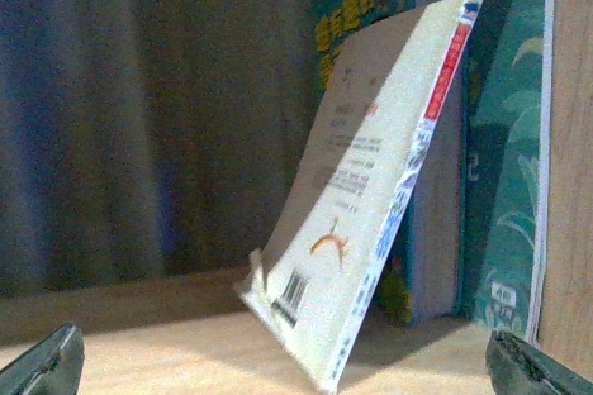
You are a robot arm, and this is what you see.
Which is in closer range of the fingertips, the paperback at column 373, row 200 or the yellow-green cover at column 365, row 15? paperback
Is the separation between the teal book at column 503, row 157 and the tool tip below 10 cm? No.
